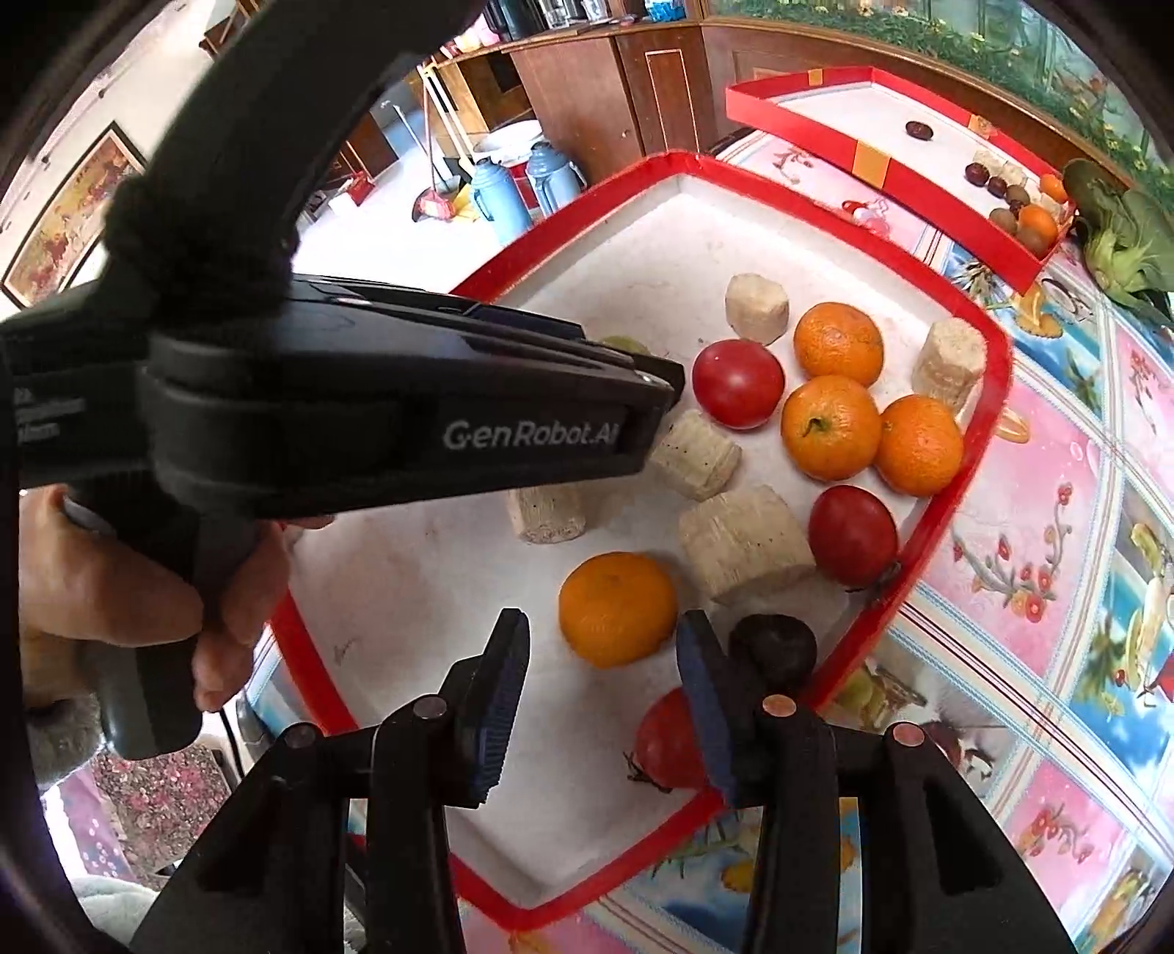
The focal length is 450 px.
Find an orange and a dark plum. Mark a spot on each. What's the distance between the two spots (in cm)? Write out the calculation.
Orange: at (616, 609), depth ≈ 12.6 cm
Dark plum: at (773, 646), depth ≈ 11.7 cm
Difference across the image ≈ 4.6 cm
Depth difference = 12.6 - 11.7 = 0.9 cm
Total distance = √(difference across the image² + depth difference²) = √(4.6² + 0.9²) = 4.7 cm
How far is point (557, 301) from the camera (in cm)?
20.0
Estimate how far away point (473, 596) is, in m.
0.160
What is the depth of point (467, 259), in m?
1.509
